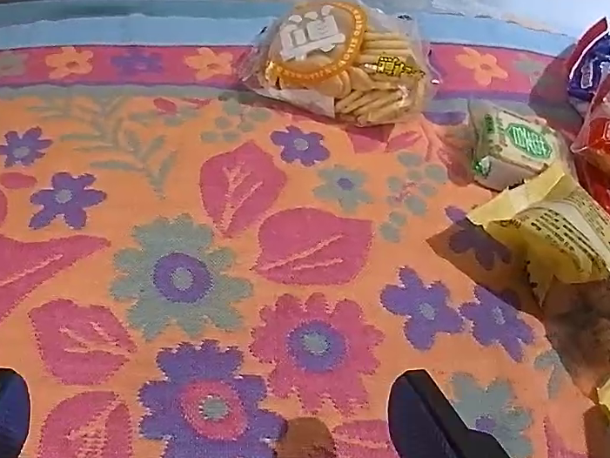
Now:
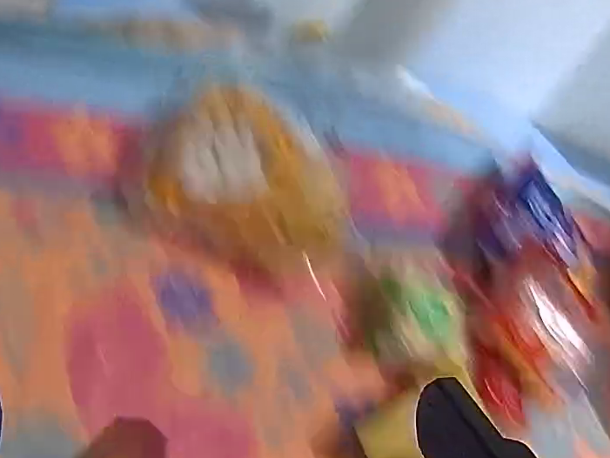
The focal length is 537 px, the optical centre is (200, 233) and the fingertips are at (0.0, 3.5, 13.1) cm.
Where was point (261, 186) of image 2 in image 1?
[344, 46]
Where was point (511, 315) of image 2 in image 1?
out of view
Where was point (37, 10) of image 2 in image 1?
out of view
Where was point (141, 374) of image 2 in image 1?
[267, 194]
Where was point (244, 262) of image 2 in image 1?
[351, 122]
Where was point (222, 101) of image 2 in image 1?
[307, 4]
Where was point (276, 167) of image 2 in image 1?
[359, 37]
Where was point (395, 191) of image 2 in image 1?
[479, 66]
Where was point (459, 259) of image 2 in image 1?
[551, 110]
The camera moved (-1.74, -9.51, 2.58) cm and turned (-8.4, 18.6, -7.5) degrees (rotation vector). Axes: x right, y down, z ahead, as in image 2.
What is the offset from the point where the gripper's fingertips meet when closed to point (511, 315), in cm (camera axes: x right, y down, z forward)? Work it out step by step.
In image 1: out of view, so can't triangulate
Depth: about 20.7 cm
Right of the camera: about 13.7 cm
Down from the camera: about 3.6 cm
Offset = (right, down, depth) - fingertips = (13.7, 3.6, 20.7) - (0.0, 3.5, 13.1) = (13.7, 0.1, 7.6) cm
If I closed now, would that point be between the fingertips? no
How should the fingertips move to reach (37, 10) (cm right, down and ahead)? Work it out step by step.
In image 1: out of view, so can't triangulate
Depth: about 23.2 cm
Right of the camera: about -7.8 cm
Down from the camera: about -10.7 cm
Offset = (right, down, depth) - fingertips = (-7.8, -10.7, 23.2) - (0.0, 3.5, 13.1) = (-7.8, -14.2, 10.1) cm
If I closed now, would that point be between the fingertips? no
